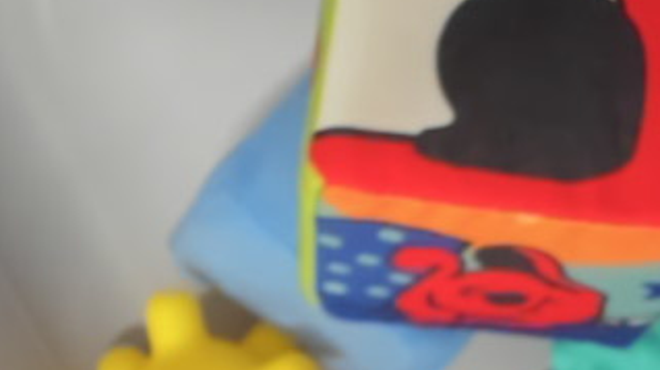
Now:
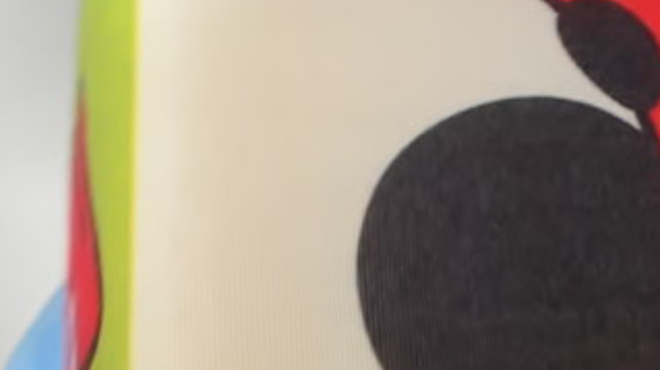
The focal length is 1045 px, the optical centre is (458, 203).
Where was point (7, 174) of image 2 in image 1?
[160, 80]
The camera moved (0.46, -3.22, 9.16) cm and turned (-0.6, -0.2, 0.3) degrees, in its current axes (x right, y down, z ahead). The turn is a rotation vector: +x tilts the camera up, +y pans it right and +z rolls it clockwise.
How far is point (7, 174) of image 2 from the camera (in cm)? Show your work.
Same point in image 1: (160, 80)
Lens distortion: small
Corrected for the turn = (160, 80) rotated by (0.6, 0.2, -0.3) degrees = (163, 71)
Parallax in x = 163 - 7 = 156 px
Pixels from centre = 163 - 458 = -295 px
Depth = (focal length · move right - pixels from centre · move ahead) / parallax = (1045 · 0.46 - (-295) · 9.16) / 156 = (480.7 - (-2702.2)) / 156 = 3182.9 / 156 = 20.4 cm
